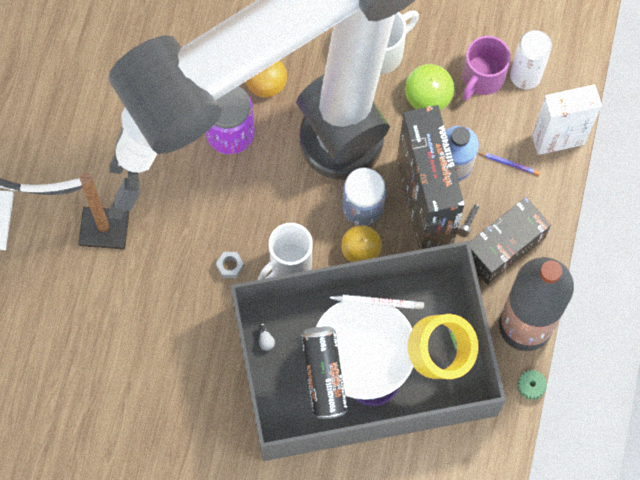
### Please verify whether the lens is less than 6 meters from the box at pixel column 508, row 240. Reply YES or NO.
YES

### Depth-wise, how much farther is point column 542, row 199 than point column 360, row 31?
How much farther point column 542, row 199 is than point column 360, row 31 from the camera: 0.4 meters.

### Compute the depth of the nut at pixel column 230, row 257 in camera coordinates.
The distance from the camera to the nut at pixel column 230, row 257 is 2.8 meters.

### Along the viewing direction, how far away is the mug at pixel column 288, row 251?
The camera is separated from the mug at pixel column 288, row 251 by 2.8 meters.

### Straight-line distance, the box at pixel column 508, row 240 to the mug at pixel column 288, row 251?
The actual distance between the box at pixel column 508, row 240 and the mug at pixel column 288, row 251 is close to 0.4 meters.

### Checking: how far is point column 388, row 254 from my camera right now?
In this image, the depth of point column 388, row 254 is roughly 2.8 meters.

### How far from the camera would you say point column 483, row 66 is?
From the lens, point column 483, row 66 is about 2.9 meters away.

